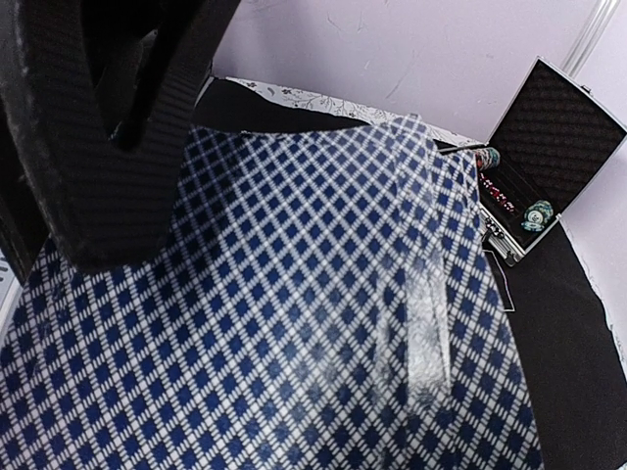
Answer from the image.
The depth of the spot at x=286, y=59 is 589 millimetres.
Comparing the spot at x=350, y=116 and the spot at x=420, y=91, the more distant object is the spot at x=420, y=91.
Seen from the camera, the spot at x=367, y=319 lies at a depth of 55 millimetres.
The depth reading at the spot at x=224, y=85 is 472 millimetres.
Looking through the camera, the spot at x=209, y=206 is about 65 millimetres away.
